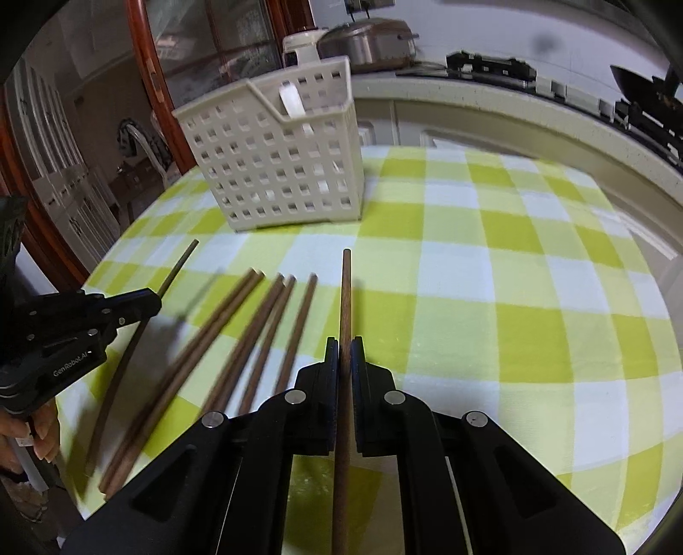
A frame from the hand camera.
Comparing the point at (249, 293) with the point at (439, 419), the object at greater depth is the point at (249, 293).
Between the point at (389, 492) and the basket at (273, 157), the one lying at greater depth is the basket at (273, 157).
Straight-line distance, the basket at (273, 157) to the point at (439, 419): 21.4 cm.
From the look of it, the point at (186, 284) is 22.8 cm from the camera.
From the camera's viewpoint, the farther of the point at (527, 176) and the point at (261, 382) is the point at (527, 176).
The estimated depth of the point at (204, 308) from the camera is 20.2 cm.
